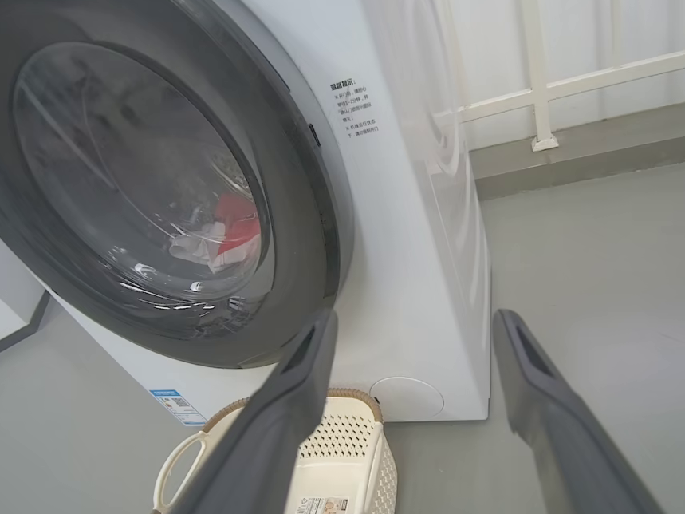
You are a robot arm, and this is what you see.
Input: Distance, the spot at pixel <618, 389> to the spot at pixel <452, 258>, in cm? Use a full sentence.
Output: A string stretched from the spot at pixel <618, 389> to the spot at pixel <452, 258> would measure 35.4 cm.
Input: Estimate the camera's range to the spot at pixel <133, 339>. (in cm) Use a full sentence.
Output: Looking through the camera, the spot at pixel <133, 339> is about 60.3 cm away.
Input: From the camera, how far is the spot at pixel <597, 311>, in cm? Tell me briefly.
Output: The spot at pixel <597, 311> sits 66.9 cm from the camera.
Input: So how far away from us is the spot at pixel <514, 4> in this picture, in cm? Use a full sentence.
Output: Measured from the camera, the spot at pixel <514, 4> is 109.7 cm away.
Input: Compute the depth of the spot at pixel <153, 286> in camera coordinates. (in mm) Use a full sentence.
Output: The distance from the camera to the spot at pixel <153, 286> is 578 mm.
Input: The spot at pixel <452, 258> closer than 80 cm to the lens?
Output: yes
